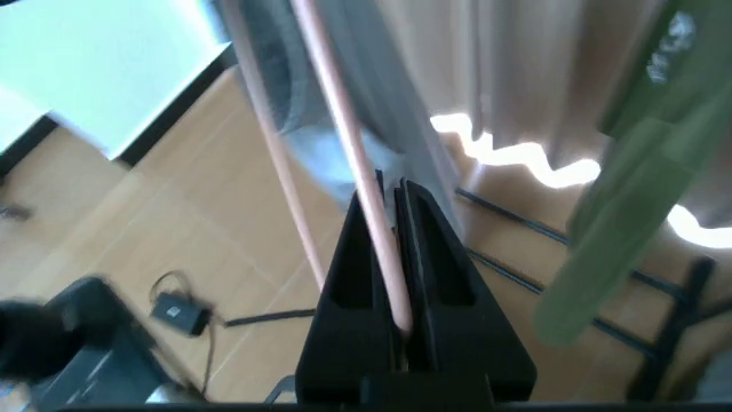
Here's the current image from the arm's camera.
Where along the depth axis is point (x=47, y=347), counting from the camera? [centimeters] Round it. 42 cm
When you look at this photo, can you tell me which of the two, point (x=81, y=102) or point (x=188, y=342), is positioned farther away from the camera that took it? point (x=81, y=102)
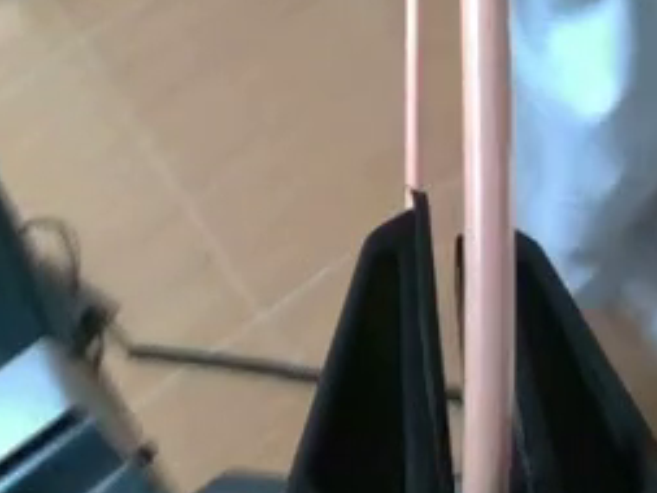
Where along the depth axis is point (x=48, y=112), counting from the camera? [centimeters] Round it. 179 cm
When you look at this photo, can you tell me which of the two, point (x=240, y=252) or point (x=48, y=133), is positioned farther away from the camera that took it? point (x=48, y=133)
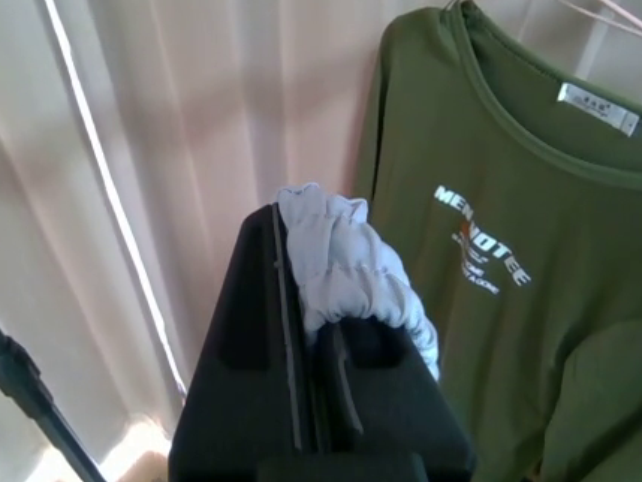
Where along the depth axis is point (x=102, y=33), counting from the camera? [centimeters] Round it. 48 cm
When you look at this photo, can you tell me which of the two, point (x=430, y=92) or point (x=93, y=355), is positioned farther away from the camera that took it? point (x=93, y=355)
